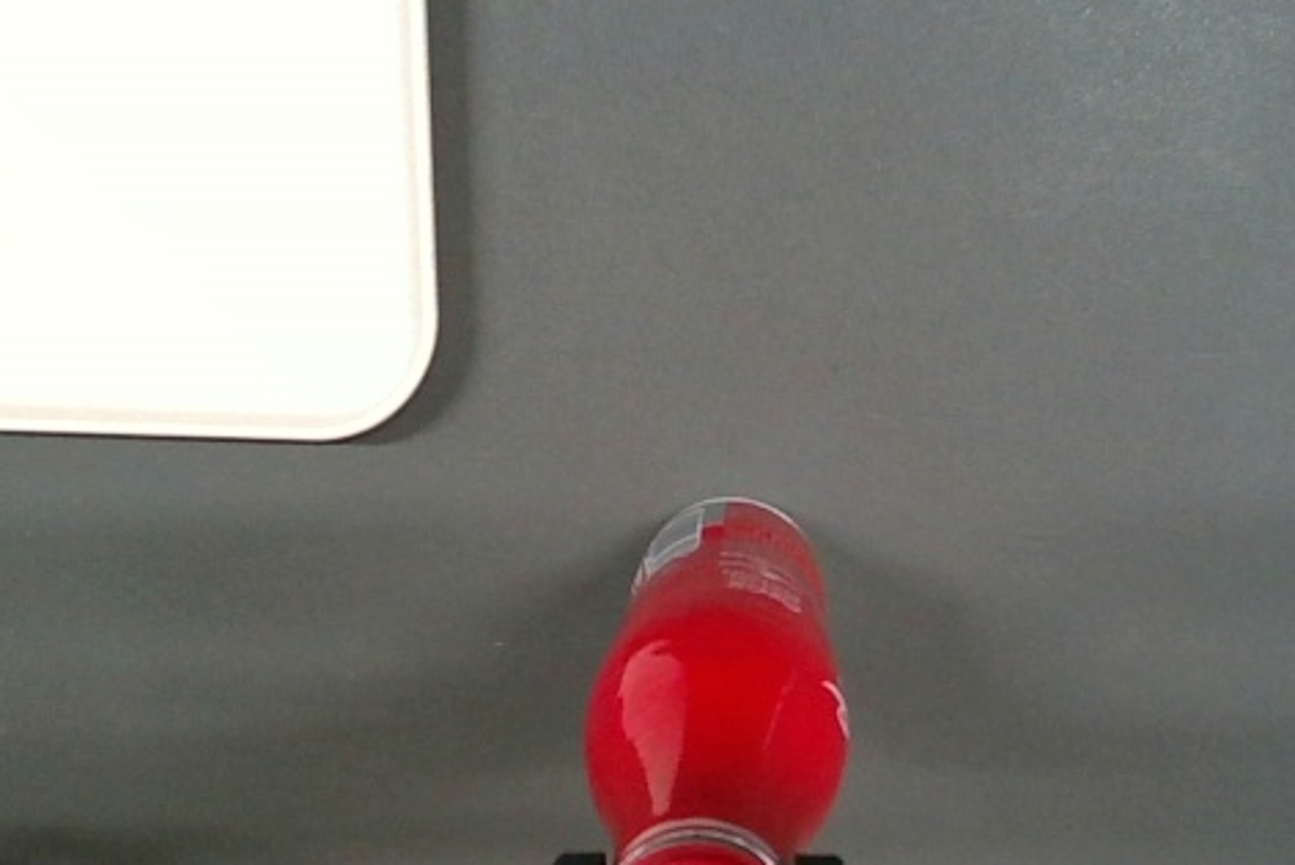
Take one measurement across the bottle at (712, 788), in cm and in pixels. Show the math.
Real span ~ 4.2 cm
Opposite edges: (593, 788), (835, 788)
Apparent span = 835 - 593 = 242 px
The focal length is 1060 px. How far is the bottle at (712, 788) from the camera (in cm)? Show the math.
Distance = focal length * real span / apparent span = 1060 * 4.2 / 242 = 18.4 cm
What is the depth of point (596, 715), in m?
0.195
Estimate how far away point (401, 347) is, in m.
0.285
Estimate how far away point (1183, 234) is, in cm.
28.4
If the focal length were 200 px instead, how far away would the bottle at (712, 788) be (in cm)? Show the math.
Distance = focal length * real span / apparent span = 200 * 4.2 / 242 = 3.5 cm
